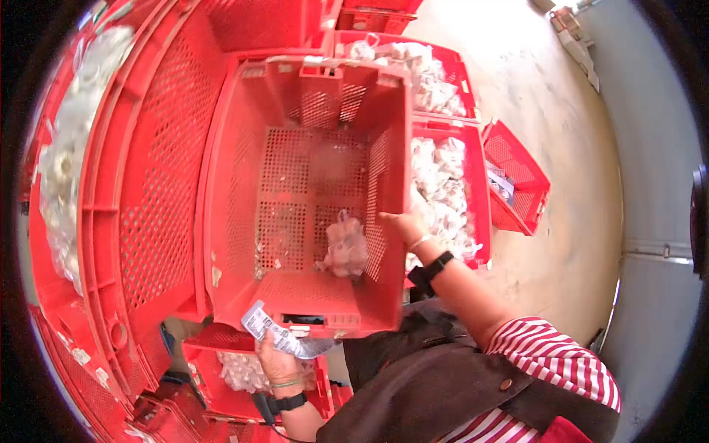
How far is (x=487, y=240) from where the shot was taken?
2.742 feet

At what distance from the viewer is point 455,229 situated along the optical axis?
85.6cm

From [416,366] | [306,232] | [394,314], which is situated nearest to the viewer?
[416,366]

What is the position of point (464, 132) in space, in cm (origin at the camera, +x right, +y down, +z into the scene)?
(41.6, -37.3, 81.0)

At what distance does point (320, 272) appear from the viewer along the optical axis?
0.710 m

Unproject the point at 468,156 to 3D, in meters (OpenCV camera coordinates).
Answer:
(0.456, -0.289, 0.869)

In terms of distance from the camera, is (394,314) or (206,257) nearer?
(206,257)

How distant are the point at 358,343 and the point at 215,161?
1.983 ft

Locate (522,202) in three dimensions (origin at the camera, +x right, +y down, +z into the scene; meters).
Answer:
(1.040, -0.135, 1.205)

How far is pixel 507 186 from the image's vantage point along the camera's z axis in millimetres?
1235

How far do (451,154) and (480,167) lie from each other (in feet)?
0.488

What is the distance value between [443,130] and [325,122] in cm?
46.3

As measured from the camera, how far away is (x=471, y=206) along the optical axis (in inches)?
35.94

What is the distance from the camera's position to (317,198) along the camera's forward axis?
2.386 ft

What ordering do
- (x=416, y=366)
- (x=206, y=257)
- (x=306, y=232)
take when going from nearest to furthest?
(x=416, y=366)
(x=206, y=257)
(x=306, y=232)

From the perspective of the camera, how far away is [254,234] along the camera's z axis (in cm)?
66.8

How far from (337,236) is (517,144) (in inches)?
45.82

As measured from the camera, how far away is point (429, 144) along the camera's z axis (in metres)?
0.790

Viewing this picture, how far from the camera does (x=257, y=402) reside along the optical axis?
0.288 meters

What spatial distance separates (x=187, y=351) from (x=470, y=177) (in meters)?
1.451

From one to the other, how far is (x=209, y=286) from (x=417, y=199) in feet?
2.354

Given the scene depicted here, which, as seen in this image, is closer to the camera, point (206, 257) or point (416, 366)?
point (416, 366)
